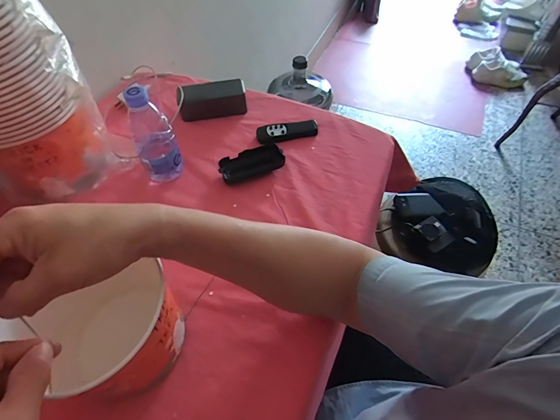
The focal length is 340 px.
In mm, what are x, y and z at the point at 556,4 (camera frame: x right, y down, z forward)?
(1613, -1201, 1985)

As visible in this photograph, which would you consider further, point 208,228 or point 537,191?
point 537,191

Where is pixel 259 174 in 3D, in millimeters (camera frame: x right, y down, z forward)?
(-35, -60, 579)

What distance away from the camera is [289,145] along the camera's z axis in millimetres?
620

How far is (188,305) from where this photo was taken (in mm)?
460

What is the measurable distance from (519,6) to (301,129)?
2.316 metres

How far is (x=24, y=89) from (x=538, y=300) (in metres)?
0.579

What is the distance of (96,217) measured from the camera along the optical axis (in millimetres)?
265

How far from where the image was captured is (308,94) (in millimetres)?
1380

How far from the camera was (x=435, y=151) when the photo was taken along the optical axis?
5.170 ft

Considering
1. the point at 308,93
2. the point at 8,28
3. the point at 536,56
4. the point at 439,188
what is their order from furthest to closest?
the point at 536,56, the point at 308,93, the point at 439,188, the point at 8,28

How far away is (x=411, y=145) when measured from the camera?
161.0cm

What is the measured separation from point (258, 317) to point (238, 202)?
18.9 cm

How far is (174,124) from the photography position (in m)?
0.660

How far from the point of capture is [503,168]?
1.511 m

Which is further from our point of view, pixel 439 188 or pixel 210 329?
pixel 439 188

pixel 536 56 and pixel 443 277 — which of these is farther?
pixel 536 56

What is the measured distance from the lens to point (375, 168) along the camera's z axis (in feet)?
1.933

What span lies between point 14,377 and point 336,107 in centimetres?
171.3

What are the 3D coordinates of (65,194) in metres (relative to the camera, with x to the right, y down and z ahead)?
(-0.344, -0.026, 0.546)

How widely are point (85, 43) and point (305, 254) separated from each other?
2.426 ft

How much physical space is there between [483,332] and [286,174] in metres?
0.383

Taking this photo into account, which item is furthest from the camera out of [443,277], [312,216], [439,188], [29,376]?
[439,188]
